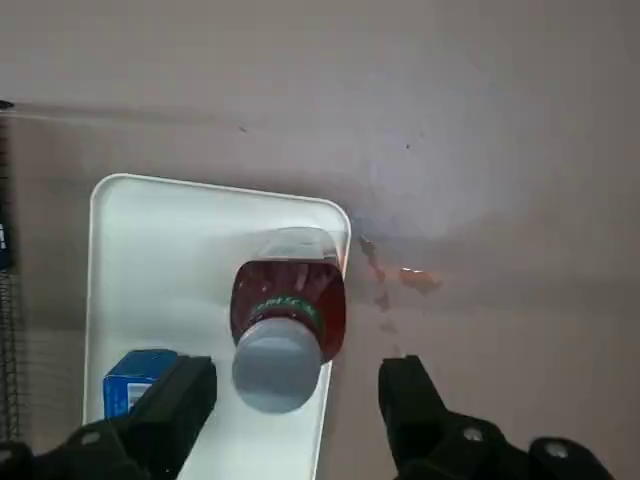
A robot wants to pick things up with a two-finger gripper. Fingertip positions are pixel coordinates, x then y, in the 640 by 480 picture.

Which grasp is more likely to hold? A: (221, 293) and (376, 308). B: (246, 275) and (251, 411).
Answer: B

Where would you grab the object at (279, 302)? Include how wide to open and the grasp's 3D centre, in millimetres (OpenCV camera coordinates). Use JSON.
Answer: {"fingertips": [[204, 334], [356, 367]], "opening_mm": 81, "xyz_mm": [-22, 55, 200]}

